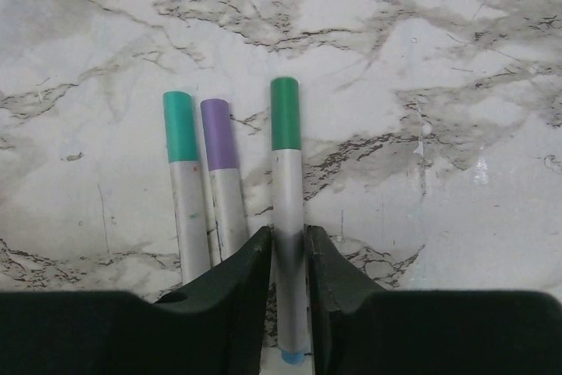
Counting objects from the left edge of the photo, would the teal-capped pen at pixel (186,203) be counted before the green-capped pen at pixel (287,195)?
yes

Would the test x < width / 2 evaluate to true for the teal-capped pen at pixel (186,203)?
yes

